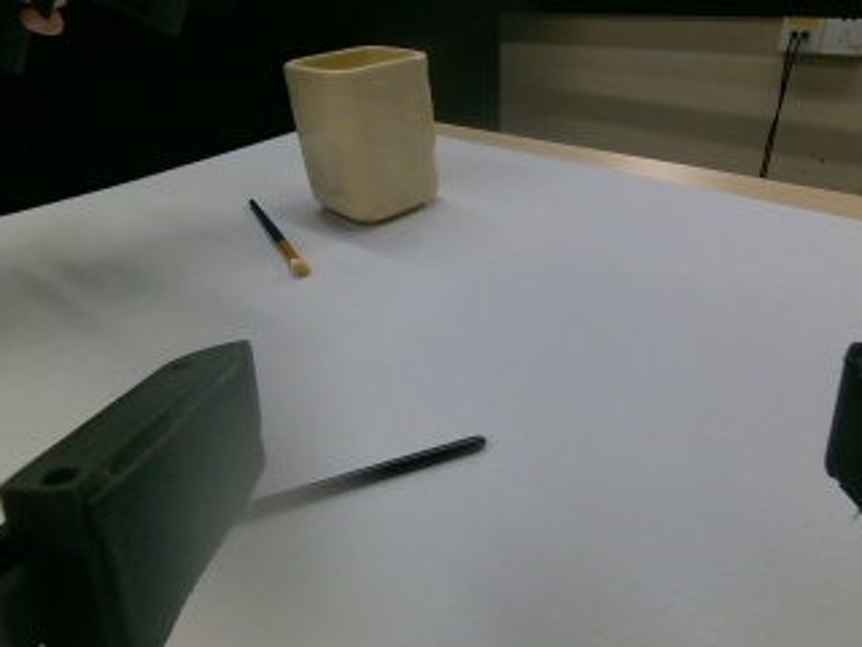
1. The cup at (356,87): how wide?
Roughly 96 millimetres.
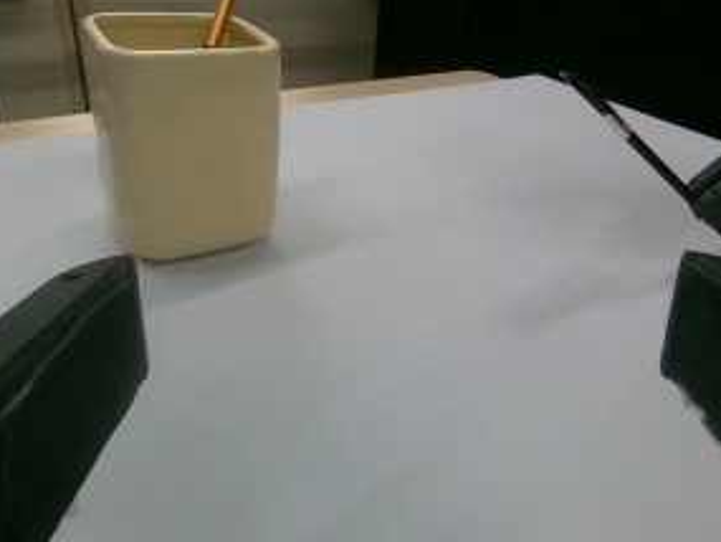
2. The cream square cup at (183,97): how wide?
Roughly 83 millimetres.
